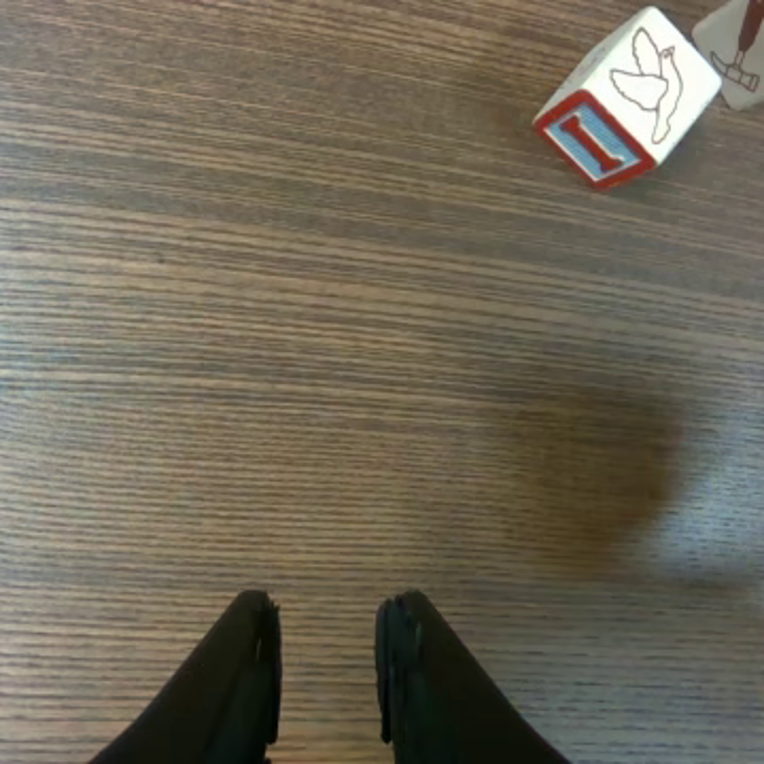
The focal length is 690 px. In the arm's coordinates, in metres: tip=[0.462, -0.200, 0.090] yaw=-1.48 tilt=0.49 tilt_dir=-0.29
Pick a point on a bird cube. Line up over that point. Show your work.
Bird cube: pixel (629, 102)
Going straight down, the gripper lands at: (267, 504)
Offset right in the image ≈ 0.088 m
Offset up in the image ≈ 0.106 m
Image right, in the arm's axes = (cos(yaw), sin(yaw)) = (cos(-1.48), sin(-1.48)) = (0.091, -0.996)
Image up, in the arm's axes = (-sin(yaw), cos(yaw)) = (0.996, 0.091)
Move = offset right * image right + offset up * image up = 0.088 * (0.091, -0.996) + 0.106 * (0.996, 0.091) = (0.114, -0.078) m
Goal = tip + move = (0.462, -0.200) + (0.114, -0.078) = (0.576, -0.278) m
Distance to move = sqrt(0.114^2 + (-0.078)^2) = 0.138 m
Lined up already (within 0.02 m)? 0.138 >= 0.02, so no
